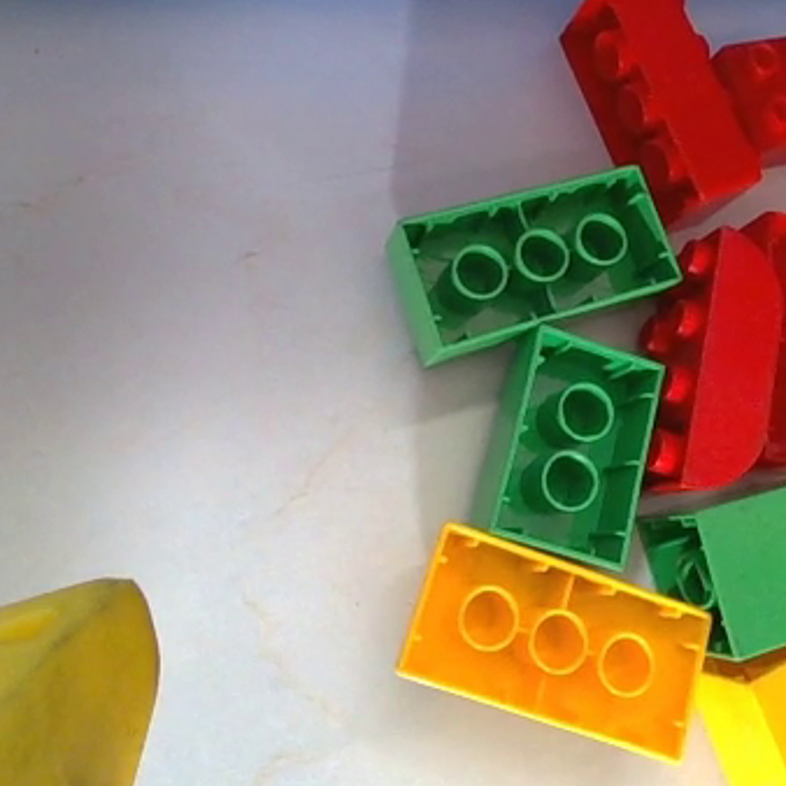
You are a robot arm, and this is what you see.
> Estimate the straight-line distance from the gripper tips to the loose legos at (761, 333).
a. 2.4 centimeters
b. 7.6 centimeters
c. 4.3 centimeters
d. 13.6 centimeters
d.
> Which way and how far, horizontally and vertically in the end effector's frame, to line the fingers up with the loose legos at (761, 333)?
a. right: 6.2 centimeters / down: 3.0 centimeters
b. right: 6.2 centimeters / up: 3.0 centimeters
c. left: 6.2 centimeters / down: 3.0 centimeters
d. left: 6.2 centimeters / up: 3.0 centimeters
a.
